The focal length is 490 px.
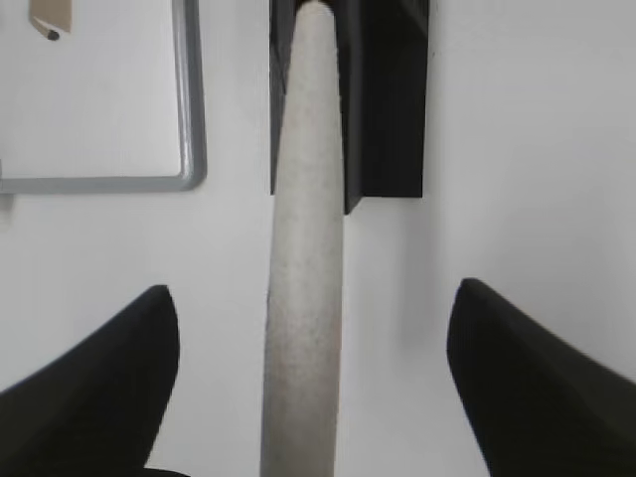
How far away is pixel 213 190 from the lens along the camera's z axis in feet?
0.857

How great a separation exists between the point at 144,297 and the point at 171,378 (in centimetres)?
2.1

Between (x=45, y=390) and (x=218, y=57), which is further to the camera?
(x=218, y=57)

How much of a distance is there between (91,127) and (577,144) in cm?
24.5

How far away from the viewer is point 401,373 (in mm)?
262

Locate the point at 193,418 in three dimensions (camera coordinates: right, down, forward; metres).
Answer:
(-0.072, 0.113, 0.280)

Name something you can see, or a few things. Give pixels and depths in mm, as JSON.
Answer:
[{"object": "handle", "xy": [302, 248], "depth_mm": 110}, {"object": "black stand", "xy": [384, 98], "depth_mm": 238}]

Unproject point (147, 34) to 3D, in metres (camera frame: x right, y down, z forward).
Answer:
(-0.087, -0.094, 0.248)

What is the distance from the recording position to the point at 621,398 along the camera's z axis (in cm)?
7.1

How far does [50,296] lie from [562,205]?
0.920ft

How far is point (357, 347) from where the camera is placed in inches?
10.35

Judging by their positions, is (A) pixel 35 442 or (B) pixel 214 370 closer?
(A) pixel 35 442

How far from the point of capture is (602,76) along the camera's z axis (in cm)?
22.9

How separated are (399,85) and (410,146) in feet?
0.097

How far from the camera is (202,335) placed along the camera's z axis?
0.273 metres

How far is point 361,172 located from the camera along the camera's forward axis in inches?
9.46

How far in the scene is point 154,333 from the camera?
10.4 cm

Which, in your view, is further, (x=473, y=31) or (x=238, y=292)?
(x=238, y=292)
